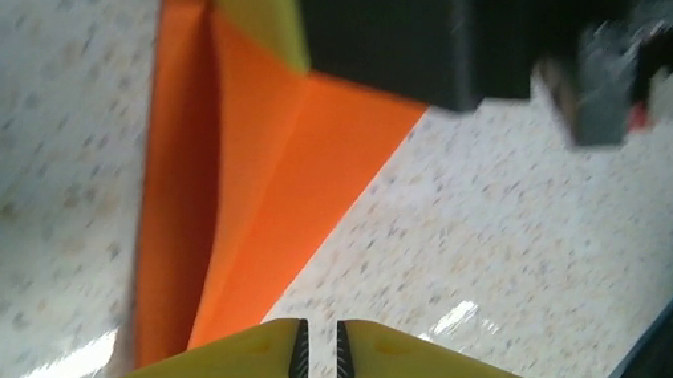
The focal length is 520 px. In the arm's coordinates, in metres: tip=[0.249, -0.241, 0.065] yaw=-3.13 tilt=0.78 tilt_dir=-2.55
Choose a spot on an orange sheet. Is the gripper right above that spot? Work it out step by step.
Orange sheet: pixel (264, 153)
Where the gripper would land: (188, 270)
Offset right in the picture ~ 0.022 m
Offset up in the picture ~ 0.030 m
Picture right, in the arm's axes = (cos(yaw), sin(yaw)) = (cos(-3.13), sin(-3.13)) = (-1.000, -0.012)
Picture up, in the arm's axes = (-sin(yaw), cos(yaw)) = (0.012, -1.000)
Move = offset right * picture right + offset up * picture up = 0.022 * (-1.000, -0.012) + 0.030 * (0.012, -1.000) = (-0.022, -0.030) m
New position = tip + move = (0.249, -0.241) + (-0.022, -0.030) = (0.227, -0.271) m
Length of the move = sqrt((-0.022)**2 + (-0.030)**2) = 0.037 m
Lined up (within 0.02 m)? 0.037 >= 0.02, so no
